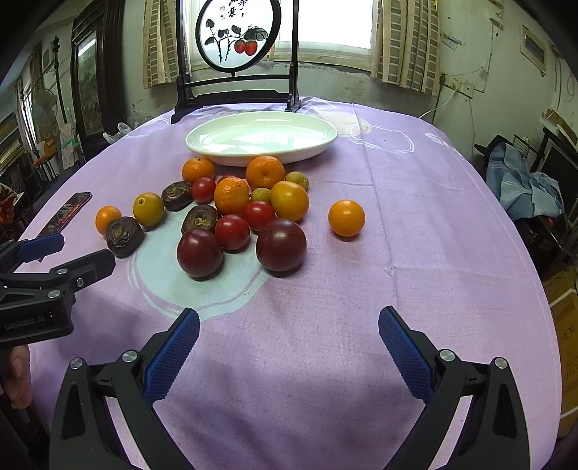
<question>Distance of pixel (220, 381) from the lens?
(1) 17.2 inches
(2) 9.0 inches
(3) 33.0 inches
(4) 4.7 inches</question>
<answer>4</answer>
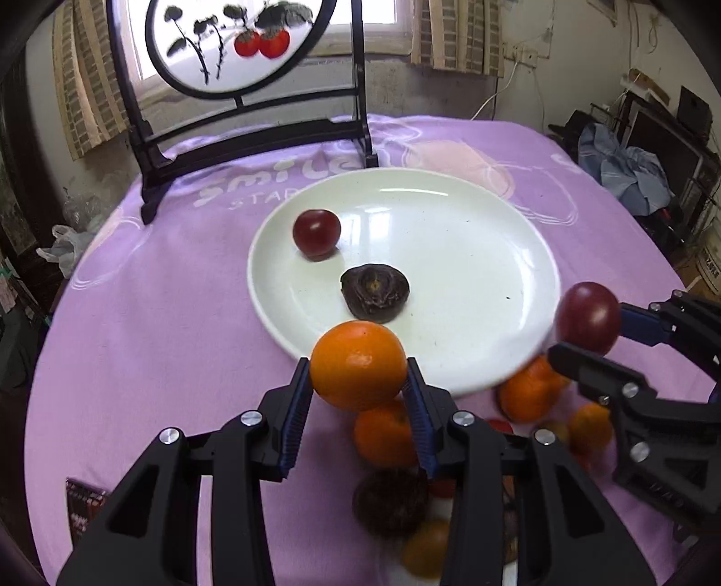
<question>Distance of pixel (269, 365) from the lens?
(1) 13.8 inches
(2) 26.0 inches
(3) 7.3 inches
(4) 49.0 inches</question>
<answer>3</answer>
